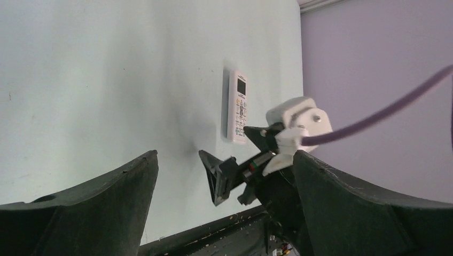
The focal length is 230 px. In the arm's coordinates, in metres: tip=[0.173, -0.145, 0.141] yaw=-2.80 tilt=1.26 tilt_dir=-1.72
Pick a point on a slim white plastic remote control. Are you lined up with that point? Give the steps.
Slim white plastic remote control: pixel (238, 80)
Going straight down, the gripper lands at: (108, 157)
Offset right in the image ≈ 0.221 m
Offset up in the image ≈ 0.138 m
Image right, in the arm's axes = (cos(yaw), sin(yaw)) = (cos(-2.80), sin(-2.80)) = (-0.942, -0.335)
Image up, in the arm's axes = (-sin(yaw), cos(yaw)) = (0.335, -0.942)
Move = offset right × image right + offset up × image up = 0.221 × (-0.942, -0.335) + 0.138 × (0.335, -0.942) = (-0.162, -0.204) m
New position = tip + move = (0.173, -0.145) + (-0.162, -0.204) = (0.011, -0.349) m
Length of the move = √((-0.162)² + (-0.204)²) = 0.260 m
Lined up (within 0.02 m)? 0.260 ≥ 0.02, so no
